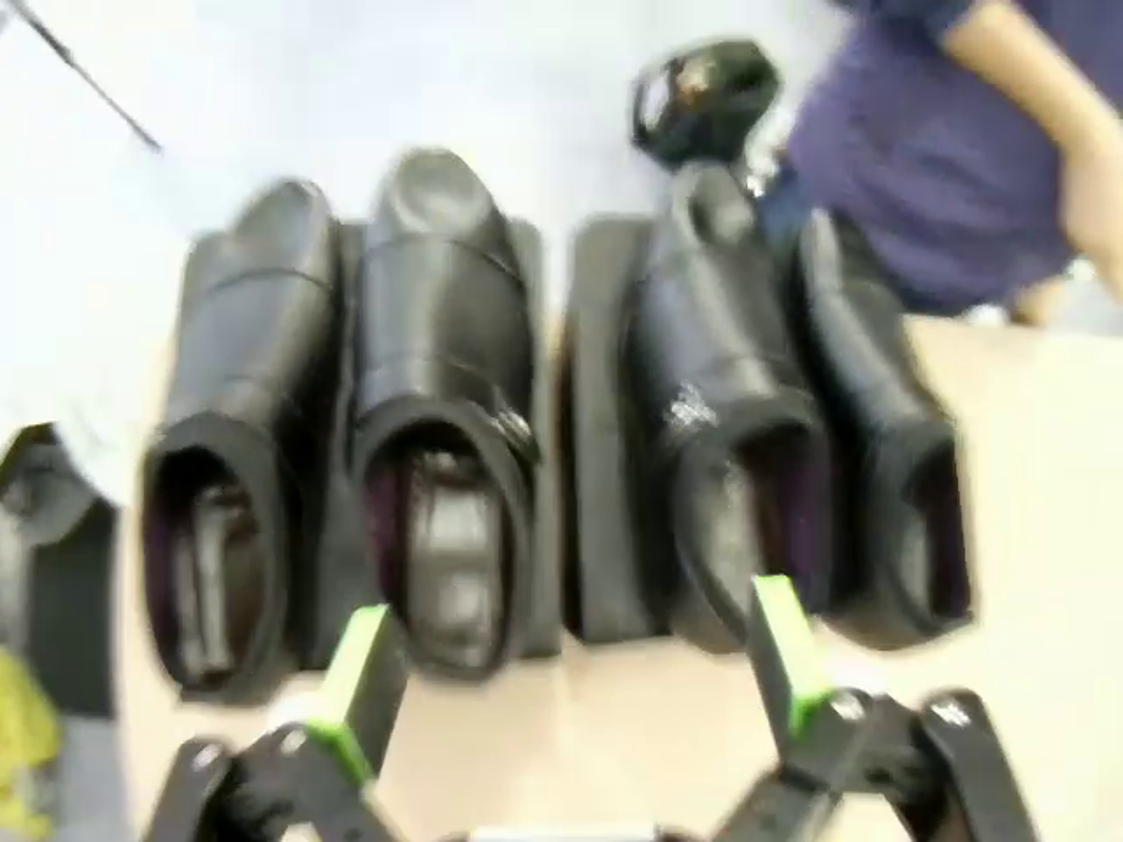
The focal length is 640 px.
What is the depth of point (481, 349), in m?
0.273
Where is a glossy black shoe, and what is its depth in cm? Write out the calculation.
Pixel: (443, 446)
Opposite edges: (353, 415), (527, 415)
Apparent size = 527 - 353 = 174 px
Physical size ≈ 7.4 cm
Distance from the camera = focal length * physical size / apparent size = 640 * 7.4 / 174 = 27.2 cm
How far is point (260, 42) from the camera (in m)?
1.630
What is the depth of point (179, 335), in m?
0.287
